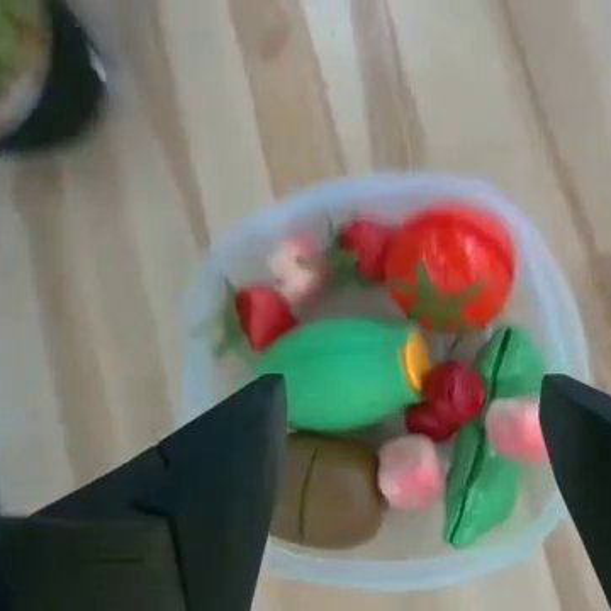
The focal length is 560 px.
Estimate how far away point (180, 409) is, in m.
0.303
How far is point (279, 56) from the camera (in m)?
0.297
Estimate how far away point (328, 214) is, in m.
0.244
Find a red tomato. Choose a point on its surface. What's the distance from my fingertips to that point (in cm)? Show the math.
Where the fingertips would meet: at (430, 397), depth ≈ 10.9 cm
Red tomato: at (450, 269), depth ≈ 21.5 cm
Ahead = object depth - fingertip depth = 21.5 - 10.9 = 10.6 cm
Right of the fingertips ≈ 1.8 cm
Down from the fingertips ≈ -3.2 cm
Total distance = sqrt(ahead^2 + right^2 + down^2) = sqrt(10.6^2 + 1.8^2 + (-3.2)^2) = 11.2 cm
